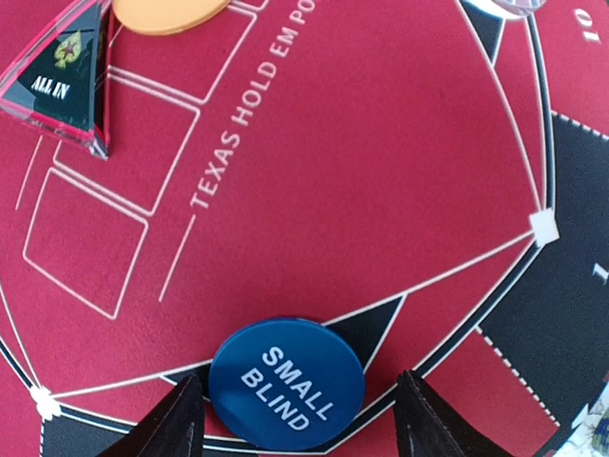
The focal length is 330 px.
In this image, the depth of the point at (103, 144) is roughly 8.9 centimeters.
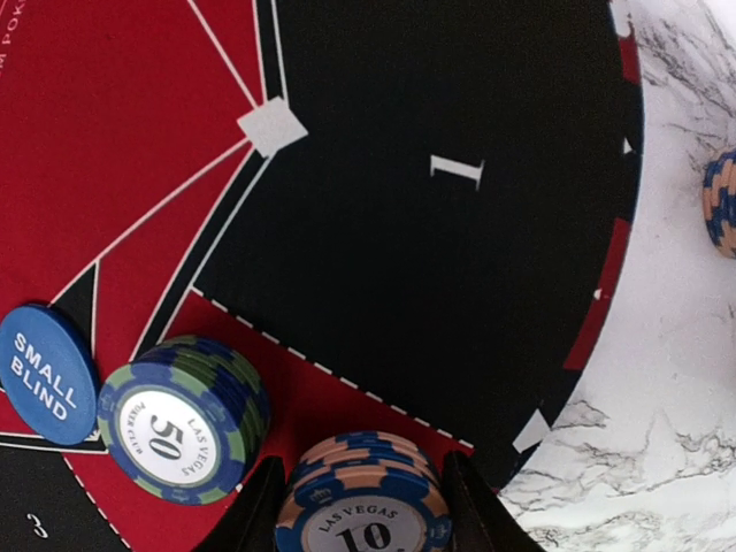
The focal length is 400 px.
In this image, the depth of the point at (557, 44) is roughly 8.6 centimeters.
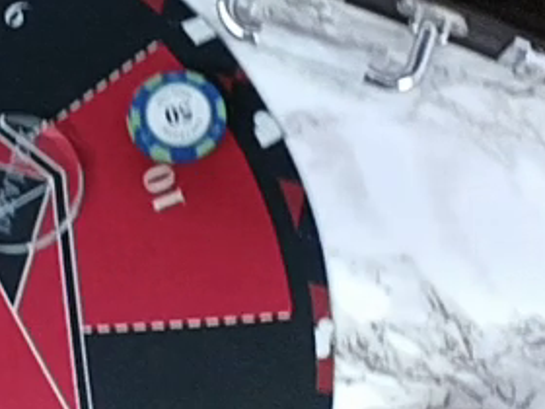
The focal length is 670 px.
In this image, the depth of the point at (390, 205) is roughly 30.6 centimeters.
